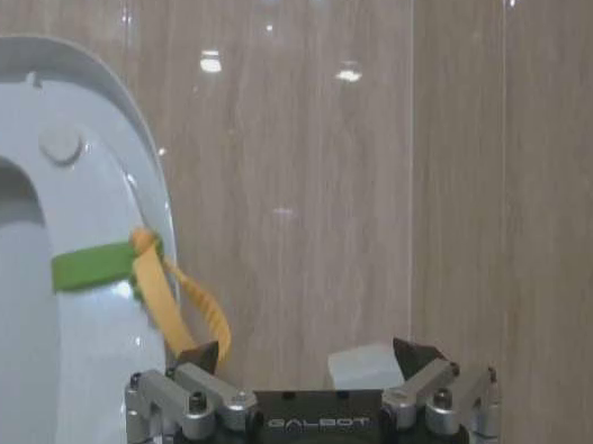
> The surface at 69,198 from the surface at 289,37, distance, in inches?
Around 17 in
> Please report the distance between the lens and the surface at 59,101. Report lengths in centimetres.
Around 34 cm
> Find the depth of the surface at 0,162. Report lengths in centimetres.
Around 31 cm
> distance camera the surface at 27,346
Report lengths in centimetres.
Around 31 cm
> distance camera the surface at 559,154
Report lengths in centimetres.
Around 32 cm
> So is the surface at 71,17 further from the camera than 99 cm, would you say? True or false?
False
